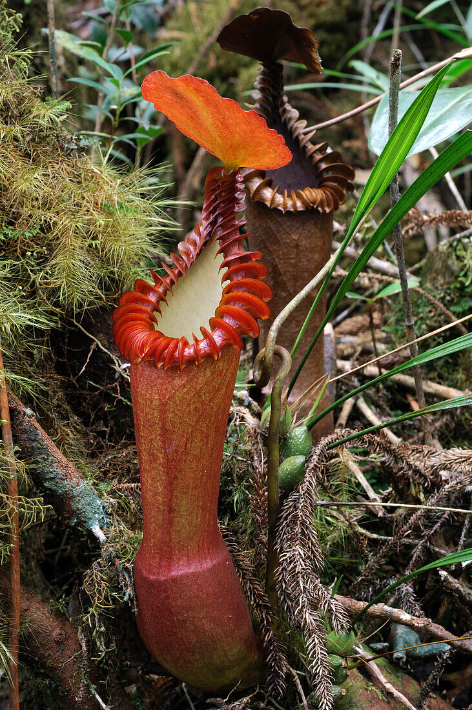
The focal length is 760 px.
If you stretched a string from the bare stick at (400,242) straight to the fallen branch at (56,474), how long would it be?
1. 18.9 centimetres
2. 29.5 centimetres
1.
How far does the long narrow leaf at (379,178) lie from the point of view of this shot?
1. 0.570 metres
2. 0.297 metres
2.
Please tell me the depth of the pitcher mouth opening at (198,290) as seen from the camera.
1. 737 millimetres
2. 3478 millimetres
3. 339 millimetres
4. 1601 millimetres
3.
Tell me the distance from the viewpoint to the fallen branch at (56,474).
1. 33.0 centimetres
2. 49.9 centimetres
1.
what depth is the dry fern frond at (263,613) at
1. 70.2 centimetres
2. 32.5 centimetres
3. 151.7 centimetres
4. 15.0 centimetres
2.
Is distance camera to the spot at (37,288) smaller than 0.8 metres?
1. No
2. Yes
2.
